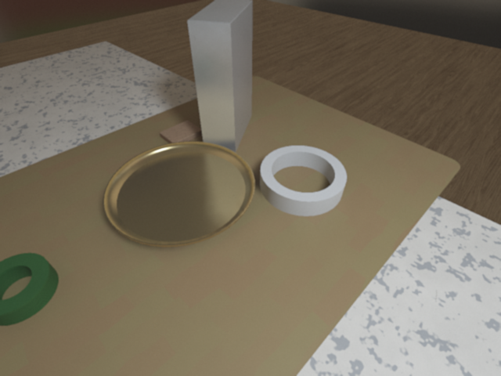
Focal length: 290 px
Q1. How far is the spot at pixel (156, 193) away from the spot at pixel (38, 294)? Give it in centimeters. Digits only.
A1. 15.0

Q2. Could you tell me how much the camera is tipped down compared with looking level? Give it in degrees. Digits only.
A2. 44

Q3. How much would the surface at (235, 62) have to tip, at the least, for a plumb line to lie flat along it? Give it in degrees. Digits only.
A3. 0

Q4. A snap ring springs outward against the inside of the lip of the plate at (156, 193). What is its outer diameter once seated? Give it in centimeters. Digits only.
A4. 17.4

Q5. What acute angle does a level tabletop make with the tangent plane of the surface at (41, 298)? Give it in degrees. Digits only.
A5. 90

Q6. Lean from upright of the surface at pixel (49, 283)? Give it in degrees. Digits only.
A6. 1

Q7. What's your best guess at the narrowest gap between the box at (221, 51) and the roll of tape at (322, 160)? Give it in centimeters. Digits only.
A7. 5.6

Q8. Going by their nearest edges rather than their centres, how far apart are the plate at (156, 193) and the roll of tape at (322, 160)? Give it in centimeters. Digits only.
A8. 0.7

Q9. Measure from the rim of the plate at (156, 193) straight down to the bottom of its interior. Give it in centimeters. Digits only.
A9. 1.0

